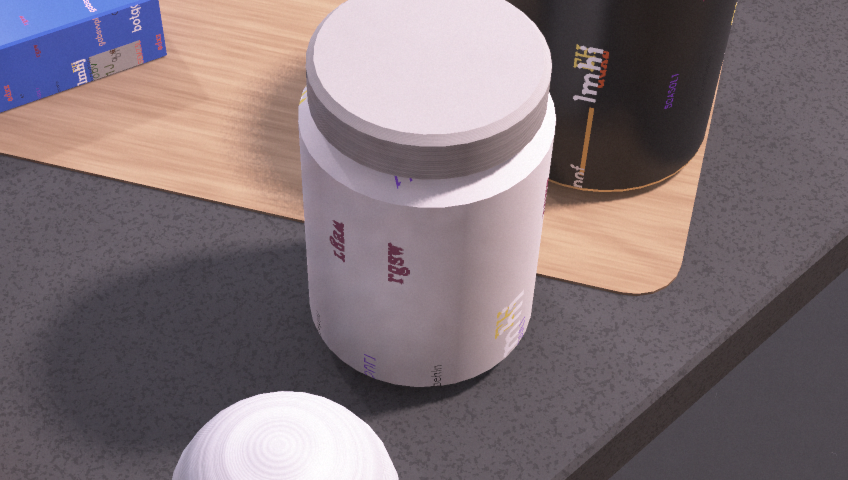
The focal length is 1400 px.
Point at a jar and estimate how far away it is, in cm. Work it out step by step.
Pixel: (424, 183)
Edge pixels: (303, 193), (546, 193)
Apparent size = 546 - 303 = 243 px
True size ≈ 6.2 cm
Depth = focal length · true size / apparent size = 1400 · 6.2 / 243 = 35.7 cm
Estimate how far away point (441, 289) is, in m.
0.359
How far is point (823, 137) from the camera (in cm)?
47.0
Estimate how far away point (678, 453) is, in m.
1.390
